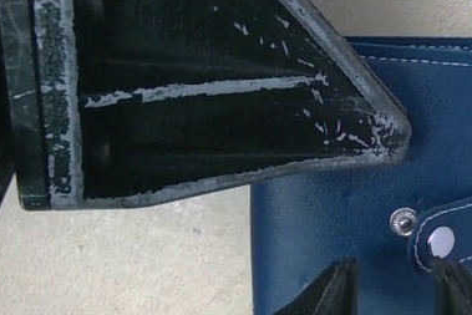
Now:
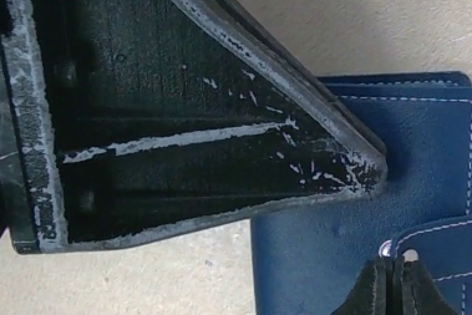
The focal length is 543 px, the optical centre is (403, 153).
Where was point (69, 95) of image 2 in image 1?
[90, 31]
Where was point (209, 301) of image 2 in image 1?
[196, 271]
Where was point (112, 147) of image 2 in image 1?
[139, 92]
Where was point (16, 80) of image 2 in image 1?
[42, 5]
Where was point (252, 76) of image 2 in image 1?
[286, 24]
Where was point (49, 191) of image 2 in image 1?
[67, 138]
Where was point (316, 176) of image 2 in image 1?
[341, 137]
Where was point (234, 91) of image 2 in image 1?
[266, 39]
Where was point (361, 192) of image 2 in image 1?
[384, 156]
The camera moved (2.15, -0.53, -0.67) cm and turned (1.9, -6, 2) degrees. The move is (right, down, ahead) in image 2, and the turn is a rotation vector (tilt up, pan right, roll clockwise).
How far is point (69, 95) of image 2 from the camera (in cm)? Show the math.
Match in image 1: (90, 31)
Lens distortion: small
With the camera's turn undone = (90, 31) rotated by (-1.9, 6, -2) degrees = (160, 65)
Parallax in x = 160 - 69 = 91 px
Pixels from centre = 160 - 403 = -243 px
Depth = (focal length * move right - pixels from centre * move ahead) / parallax = (543 * 2.15 - (-243) * (-0.67)) / 91 = (1167.45 - 162.81) / 91 = 1004.64 / 91 = 11.0 cm
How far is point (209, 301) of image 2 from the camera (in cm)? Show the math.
Match in image 1: (196, 271)
Lens distortion: small
With the camera's turn undone = (196, 271) rotated by (-1.9, 6, -2) degrees = (262, 292)
Parallax in x = 262 - 209 = 53 px
Pixels from centre = 262 - 403 = -141 px
Depth = (focal length * move right - pixels from centre * move ahead) / parallax = (543 * 2.15 - (-141) * (-0.67)) / 53 = (1167.45 - 94.47) / 53 = 1072.98 / 53 = 20.2 cm
